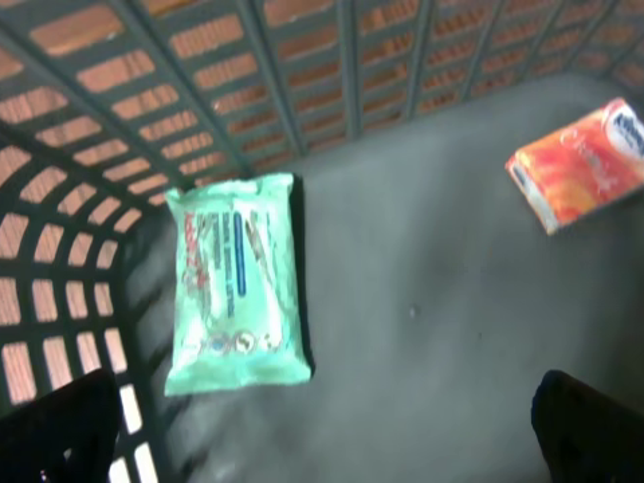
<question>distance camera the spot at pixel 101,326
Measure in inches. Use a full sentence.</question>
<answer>The camera is separated from the spot at pixel 101,326 by 10.1 in.</answer>
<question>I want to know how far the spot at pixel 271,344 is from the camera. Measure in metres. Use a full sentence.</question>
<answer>The spot at pixel 271,344 appears at a camera distance of 0.259 m.</answer>
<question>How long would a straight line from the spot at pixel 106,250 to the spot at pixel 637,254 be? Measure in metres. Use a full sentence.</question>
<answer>The spot at pixel 106,250 and the spot at pixel 637,254 are 0.330 m apart.</answer>
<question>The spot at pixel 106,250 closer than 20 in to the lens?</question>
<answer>yes</answer>
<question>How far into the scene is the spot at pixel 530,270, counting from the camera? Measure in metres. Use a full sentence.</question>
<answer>From the lens, the spot at pixel 530,270 is about 0.272 m away.</answer>
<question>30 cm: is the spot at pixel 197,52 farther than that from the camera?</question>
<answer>no</answer>
